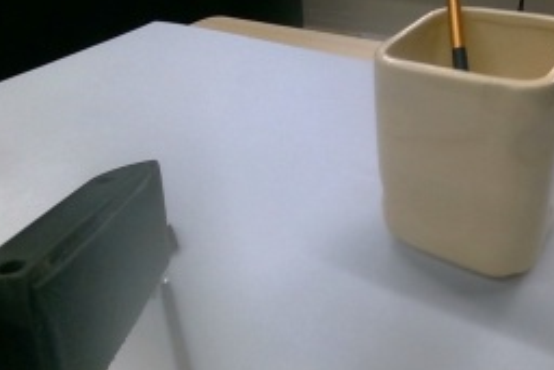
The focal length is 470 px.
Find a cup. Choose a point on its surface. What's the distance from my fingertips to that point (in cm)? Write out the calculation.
Where the fingertips would meet: pixel (382, 173), depth ≈ 11.2 cm
Cup: pixel (479, 126), depth ≈ 18.7 cm
Ahead = object depth − fingertip depth = 18.7 − 11.2 = 7.5 cm
Right of the fingertips ≈ 4.4 cm
Down from the fingertips ≈ -1.4 cm
Total distance = √(ahead² + right² + down²) = √(7.5² + 4.4² + (-1.4)²) = 8.8 cm
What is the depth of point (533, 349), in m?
0.202
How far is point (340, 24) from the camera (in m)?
1.813
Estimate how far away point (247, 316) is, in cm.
23.1
